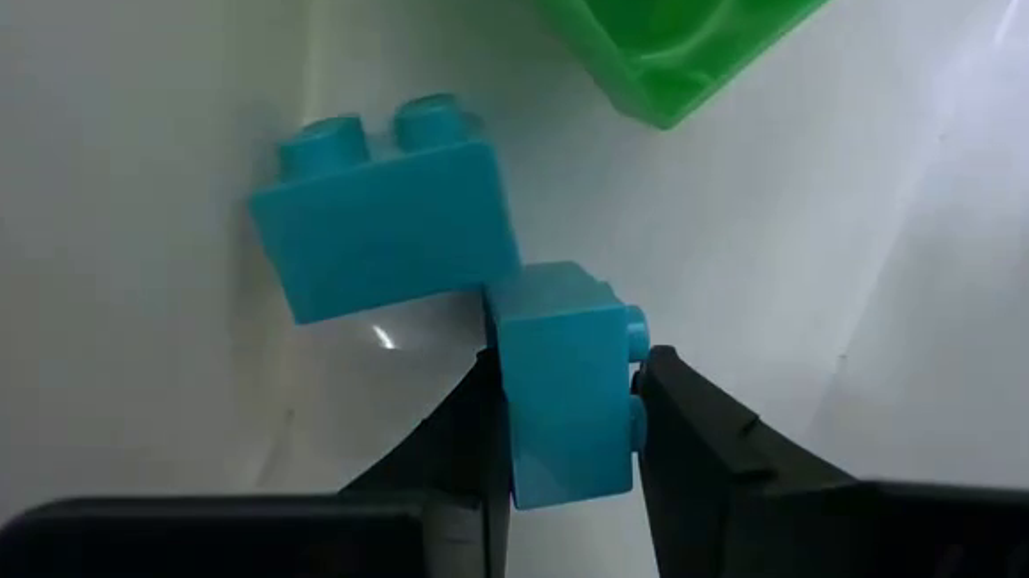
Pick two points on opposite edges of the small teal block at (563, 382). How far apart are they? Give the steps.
True size ~ 1.9 cm
Edge pixels: (503, 390), (630, 374)
Size in the image = sqrt((630 - 503)**2 + (390 - 374)**2) = 128 px
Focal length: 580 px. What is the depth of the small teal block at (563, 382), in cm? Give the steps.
Distance = focal length * true size / size in the image = 580 * 1.9 / 128 = 8.6 cm
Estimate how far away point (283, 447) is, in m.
0.128
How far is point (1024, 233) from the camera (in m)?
0.131
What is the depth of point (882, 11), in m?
0.106
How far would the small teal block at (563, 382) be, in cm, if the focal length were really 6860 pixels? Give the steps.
Distance = focal length * true size / size in the image = 6860 * 1.9 / 128 = 101.8 cm
